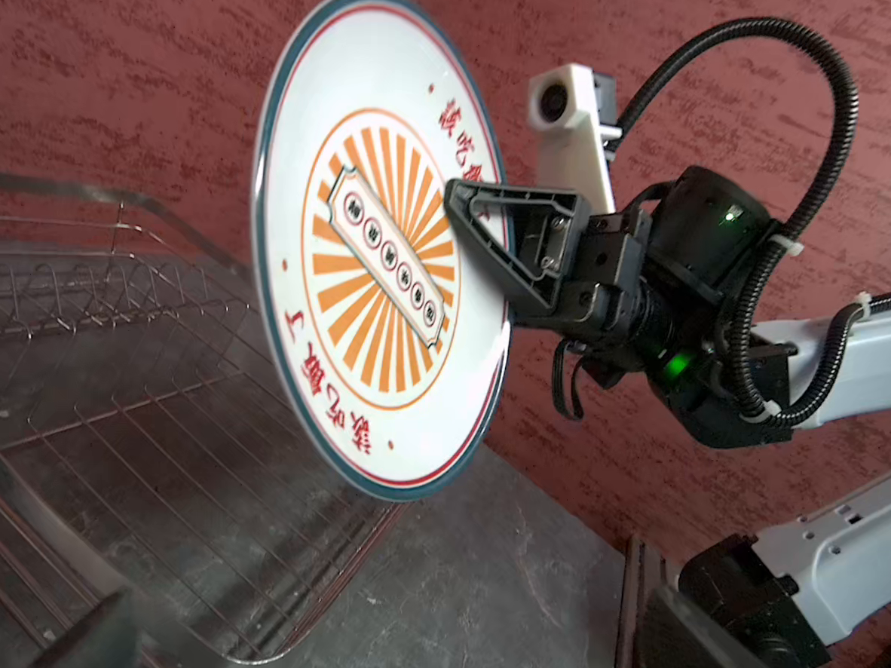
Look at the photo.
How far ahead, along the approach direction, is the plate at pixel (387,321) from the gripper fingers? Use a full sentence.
The approach depth from the fingertips to the plate at pixel (387,321) is about 124 mm.
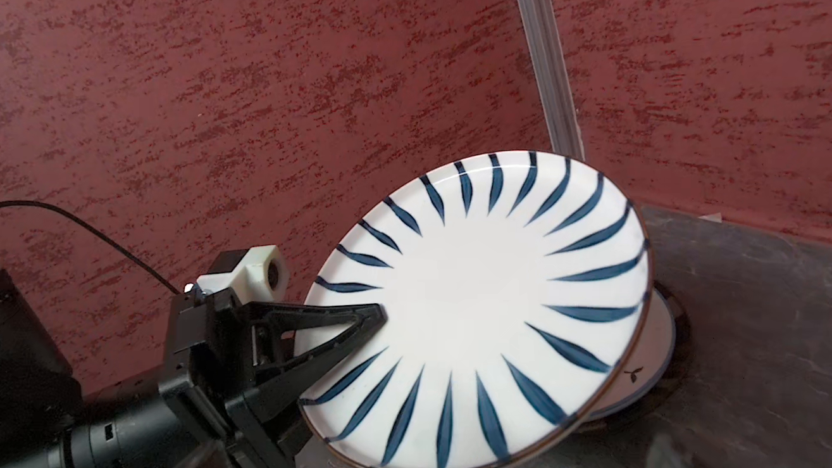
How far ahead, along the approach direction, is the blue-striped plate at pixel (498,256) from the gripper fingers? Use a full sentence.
The approach depth from the fingertips to the blue-striped plate at pixel (498,256) is about 154 mm.
